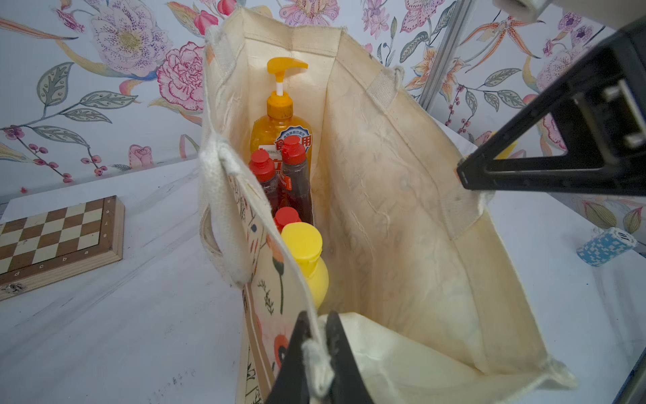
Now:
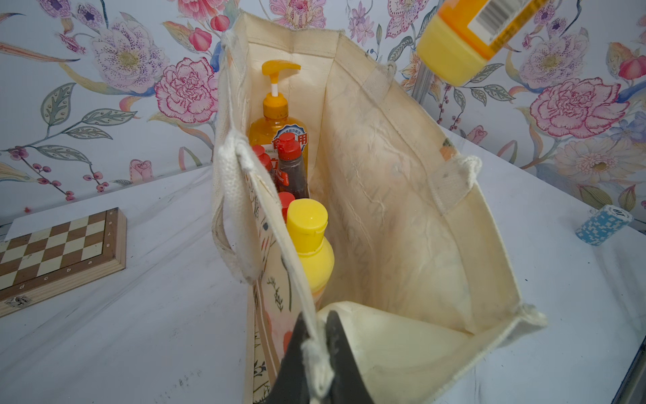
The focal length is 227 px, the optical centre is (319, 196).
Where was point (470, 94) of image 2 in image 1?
[482, 97]
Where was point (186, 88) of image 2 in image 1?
[190, 74]
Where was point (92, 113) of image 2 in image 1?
[90, 95]
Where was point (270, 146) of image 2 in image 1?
[272, 147]
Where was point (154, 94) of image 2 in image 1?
[156, 78]
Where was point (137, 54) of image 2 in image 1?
[139, 35]
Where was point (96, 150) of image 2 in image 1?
[94, 133]
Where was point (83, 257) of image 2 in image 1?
[79, 246]
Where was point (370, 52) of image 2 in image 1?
[383, 46]
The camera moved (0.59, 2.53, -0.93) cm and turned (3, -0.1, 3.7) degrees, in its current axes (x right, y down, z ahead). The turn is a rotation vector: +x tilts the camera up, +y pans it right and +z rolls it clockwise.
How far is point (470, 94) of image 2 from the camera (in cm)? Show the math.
Match in image 1: (482, 97)
Lens distortion: small
With the camera's turn undone = (482, 97) rotated by (-3, 0.1, -3.7) degrees = (473, 101)
Shift in y = 101 - 94 = 7 px, too small to triangulate
Depth: about 72.3 cm
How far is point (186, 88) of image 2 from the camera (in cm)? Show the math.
Match in image 1: (190, 74)
Lens distortion: small, but non-square pixels can throw off triangulation
Depth: about 50.1 cm
